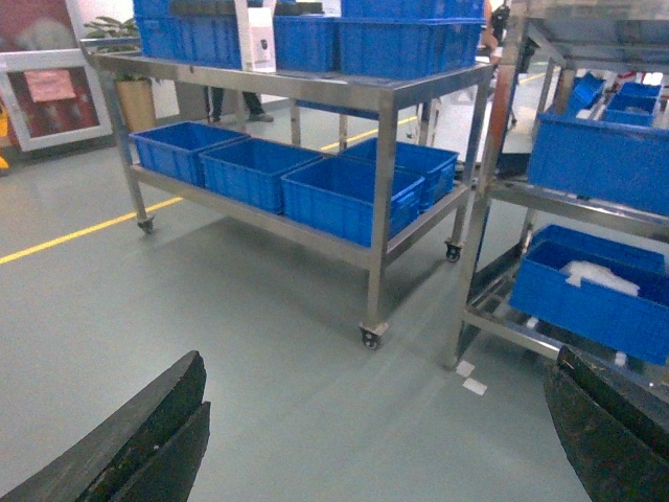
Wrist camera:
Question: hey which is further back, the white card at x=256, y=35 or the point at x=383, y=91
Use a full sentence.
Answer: In terms of distance to the camera, between the white card at x=256, y=35 and the point at x=383, y=91 the larger belongs to the white card at x=256, y=35.

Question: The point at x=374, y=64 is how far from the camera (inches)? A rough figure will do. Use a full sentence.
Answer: The z-distance from the camera to the point at x=374, y=64 is 55 inches.

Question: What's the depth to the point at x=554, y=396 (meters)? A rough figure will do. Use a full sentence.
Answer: Along the camera's viewing axis, the point at x=554, y=396 is 0.10 meters out.

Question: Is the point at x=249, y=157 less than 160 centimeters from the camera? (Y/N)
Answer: N

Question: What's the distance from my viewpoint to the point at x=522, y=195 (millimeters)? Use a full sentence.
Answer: In this image, the depth of the point at x=522, y=195 is roughly 1070 millimeters.

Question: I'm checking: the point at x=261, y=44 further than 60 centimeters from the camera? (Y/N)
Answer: Y

